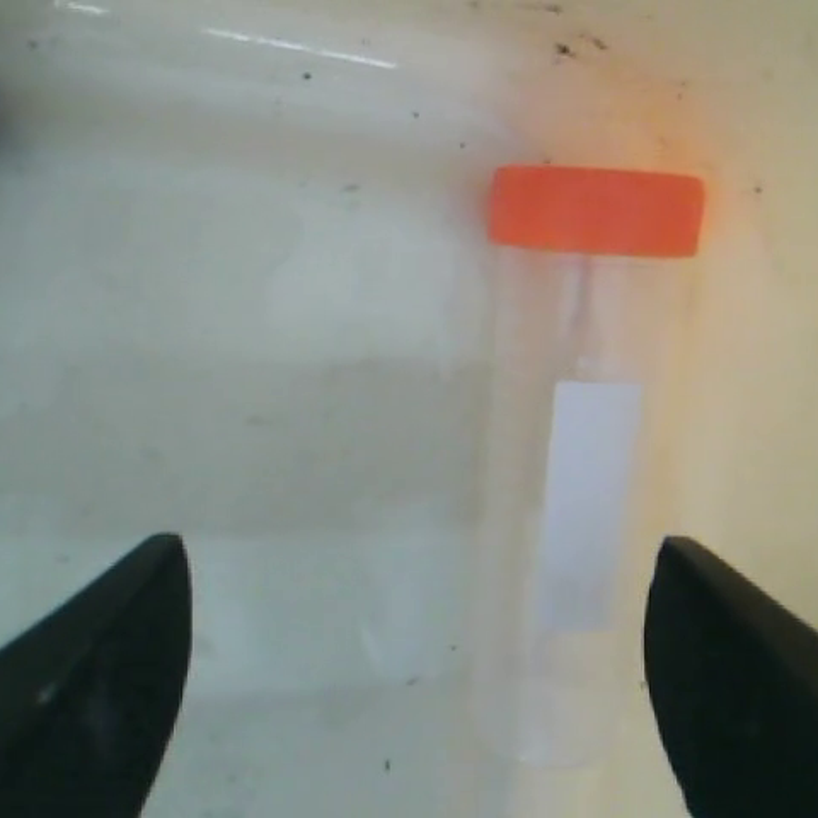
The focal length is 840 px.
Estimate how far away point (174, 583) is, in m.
0.107
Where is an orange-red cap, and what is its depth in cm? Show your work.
Pixel: (597, 210)
Edge pixels: (487, 204), (703, 218)
Size in the image = √((703 - 487)² + (218 - 204)²) = 216 px
True size ≈ 3.5 cm
Depth = focal length × true size / size in the image = 840 × 3.5 / 216 = 13.6 cm
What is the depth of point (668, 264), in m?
0.152
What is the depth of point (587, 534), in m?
0.163
